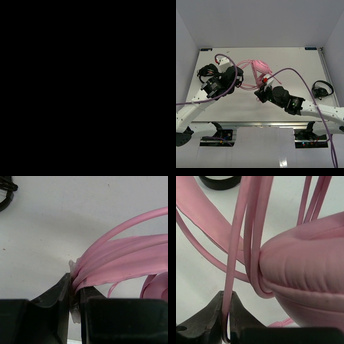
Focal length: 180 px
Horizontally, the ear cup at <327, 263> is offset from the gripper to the right.
